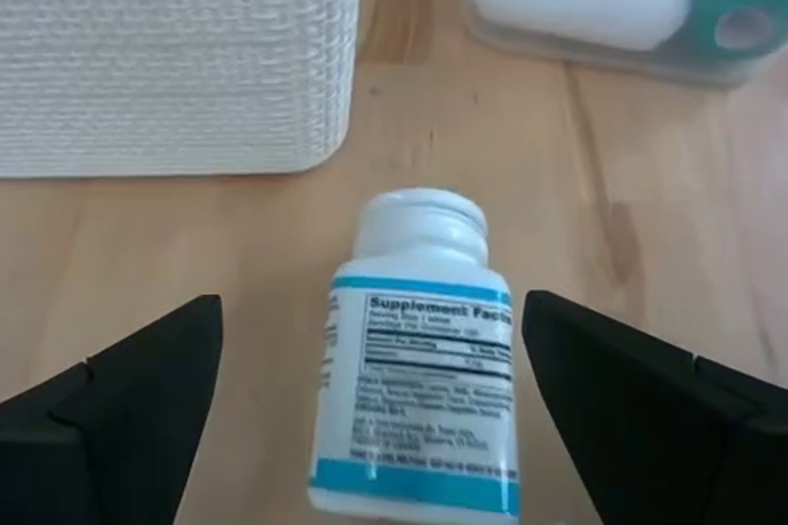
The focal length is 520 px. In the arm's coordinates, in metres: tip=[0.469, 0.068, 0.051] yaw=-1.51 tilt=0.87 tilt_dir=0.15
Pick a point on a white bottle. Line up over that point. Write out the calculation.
White bottle: at (415, 436)
Going straight down, the gripper lands at: (385, 352)
Gap right in the picture: about 0.006 m
Gap up in the picture: about -0.019 m
Picture right, in the arm's axes = (cos(yaw), sin(yaw)) = (cos(-1.51), sin(-1.51)) = (0.061, -0.998)
Picture up, in the arm's axes = (-sin(yaw), cos(yaw)) = (0.998, 0.061)
Move = gap right * picture right + gap up * picture up = 0.006 * (0.061, -0.998) + (-0.019) * (0.998, 0.061) = (-0.019, -0.007) m
New position = tip + move = (0.469, 0.068) + (-0.019, -0.007) = (0.450, 0.061) m
Distance to move = sqrt((-0.019)^2 + (-0.007)^2) = 0.02025 m
Lined up before the move (within 0.02 m)? 0.02025 >= 0.02, so no
